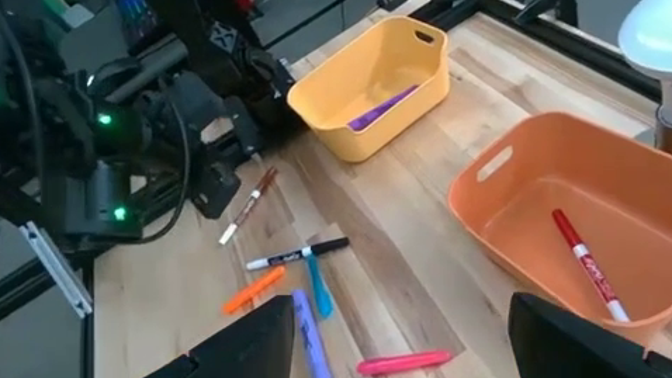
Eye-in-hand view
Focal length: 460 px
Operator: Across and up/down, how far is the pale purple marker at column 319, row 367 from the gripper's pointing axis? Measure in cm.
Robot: Left 5.4 cm / down 21.7 cm
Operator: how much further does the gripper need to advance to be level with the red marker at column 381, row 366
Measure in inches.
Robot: Around 10.0 in
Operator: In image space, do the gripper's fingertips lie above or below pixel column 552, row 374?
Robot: Above
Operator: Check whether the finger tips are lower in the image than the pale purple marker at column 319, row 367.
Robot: No
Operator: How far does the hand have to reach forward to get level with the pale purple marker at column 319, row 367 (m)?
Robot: Around 0.267 m
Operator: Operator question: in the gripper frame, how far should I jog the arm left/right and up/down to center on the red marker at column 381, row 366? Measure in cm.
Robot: Right 0.4 cm / down 20.5 cm
